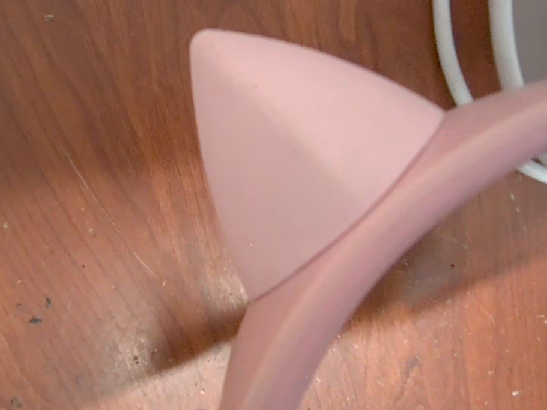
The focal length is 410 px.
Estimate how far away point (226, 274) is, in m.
0.173
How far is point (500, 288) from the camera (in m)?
0.212
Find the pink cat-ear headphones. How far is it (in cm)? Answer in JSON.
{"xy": [339, 164], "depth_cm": 6.5}
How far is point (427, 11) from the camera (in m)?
0.169
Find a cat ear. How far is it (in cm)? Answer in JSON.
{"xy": [311, 131], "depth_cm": 6.8}
